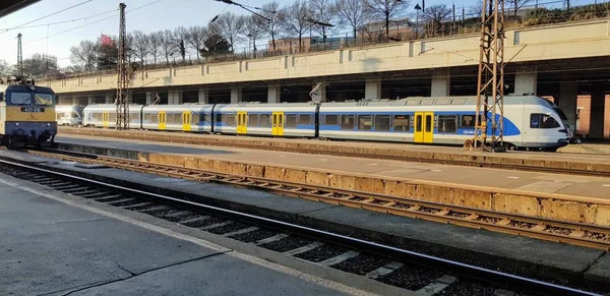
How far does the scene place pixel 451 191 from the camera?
11078mm

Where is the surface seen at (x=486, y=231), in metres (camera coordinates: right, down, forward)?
(2.94, 1.35, 7.80)

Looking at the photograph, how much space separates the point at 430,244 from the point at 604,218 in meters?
4.44

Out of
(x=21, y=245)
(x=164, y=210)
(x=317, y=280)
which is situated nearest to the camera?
(x=317, y=280)

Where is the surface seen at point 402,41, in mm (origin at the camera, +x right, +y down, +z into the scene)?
(7159, -7871, 35469)

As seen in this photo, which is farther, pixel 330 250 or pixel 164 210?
pixel 164 210

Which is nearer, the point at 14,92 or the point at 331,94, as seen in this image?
the point at 14,92

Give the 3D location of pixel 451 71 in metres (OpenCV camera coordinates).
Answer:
(10.52, -5.46, 34.44)

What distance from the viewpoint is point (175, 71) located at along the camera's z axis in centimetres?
5356

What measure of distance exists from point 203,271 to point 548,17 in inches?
1400

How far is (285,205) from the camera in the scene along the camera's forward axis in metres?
9.61

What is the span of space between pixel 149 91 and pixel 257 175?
50.1 metres

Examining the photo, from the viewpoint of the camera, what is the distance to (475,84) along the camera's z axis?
138 ft

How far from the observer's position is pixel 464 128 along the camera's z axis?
2608cm

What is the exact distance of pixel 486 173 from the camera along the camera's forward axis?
50.6 ft

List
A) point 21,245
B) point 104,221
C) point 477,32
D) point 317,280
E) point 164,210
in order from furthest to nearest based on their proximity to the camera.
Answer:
point 477,32, point 164,210, point 104,221, point 21,245, point 317,280

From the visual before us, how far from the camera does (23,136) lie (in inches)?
912

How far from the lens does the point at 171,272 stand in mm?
5395

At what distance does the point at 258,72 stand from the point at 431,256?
40.4 metres

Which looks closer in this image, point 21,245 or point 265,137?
point 21,245

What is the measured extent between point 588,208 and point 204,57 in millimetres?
60001

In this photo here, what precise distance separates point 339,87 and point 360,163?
99.7 ft

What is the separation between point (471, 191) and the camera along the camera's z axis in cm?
1084
